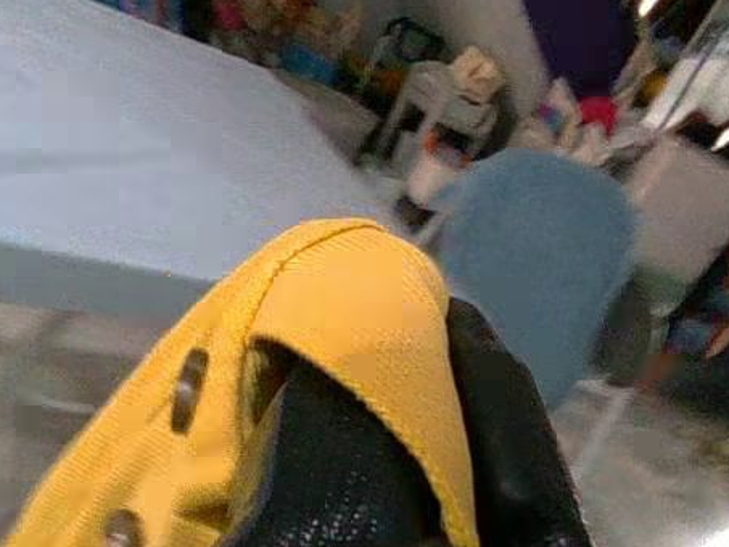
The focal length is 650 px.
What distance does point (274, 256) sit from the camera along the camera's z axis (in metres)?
0.086

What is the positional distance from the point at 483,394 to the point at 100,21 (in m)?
0.879

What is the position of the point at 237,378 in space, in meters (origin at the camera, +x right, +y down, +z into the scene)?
(-0.015, 0.013, 0.076)

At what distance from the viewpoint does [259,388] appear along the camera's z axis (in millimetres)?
76

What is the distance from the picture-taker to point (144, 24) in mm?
866

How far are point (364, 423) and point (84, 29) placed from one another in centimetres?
84.1

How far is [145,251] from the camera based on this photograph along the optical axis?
1.234 ft

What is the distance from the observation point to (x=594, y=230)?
946 mm

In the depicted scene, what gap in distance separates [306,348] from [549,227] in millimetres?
932

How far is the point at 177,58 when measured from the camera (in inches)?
32.03

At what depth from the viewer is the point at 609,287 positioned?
947mm

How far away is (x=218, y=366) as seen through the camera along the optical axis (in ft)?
0.260

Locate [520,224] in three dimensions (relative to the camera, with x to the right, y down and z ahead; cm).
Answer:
(22.4, -7.1, 96.2)

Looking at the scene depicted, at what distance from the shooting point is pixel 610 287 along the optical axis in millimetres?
947

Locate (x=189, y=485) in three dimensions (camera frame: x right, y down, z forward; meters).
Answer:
(-0.022, 0.027, 0.080)

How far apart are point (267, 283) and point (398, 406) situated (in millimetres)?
28
